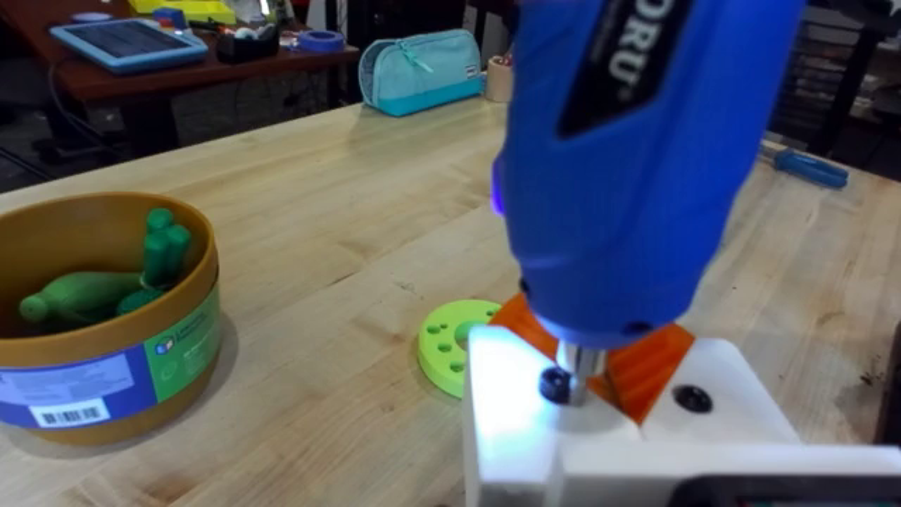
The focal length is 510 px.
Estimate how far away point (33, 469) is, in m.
0.279
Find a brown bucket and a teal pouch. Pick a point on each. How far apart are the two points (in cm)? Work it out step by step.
Brown bucket: at (85, 380), depth ~ 25.6 cm
Teal pouch: at (421, 71), depth ~ 75.2 cm
Gap across the image ~ 36.6 cm
Depth gap = 75.2 - 25.6 = 49.6 cm
Distance = sqrt(gap across the image**2 + depth gap**2) = sqrt(36.6**2 + 49.6**2) = 61.6 cm
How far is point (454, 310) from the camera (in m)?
0.386
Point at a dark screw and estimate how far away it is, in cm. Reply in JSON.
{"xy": [555, 383], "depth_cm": 11.9}
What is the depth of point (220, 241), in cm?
45.5
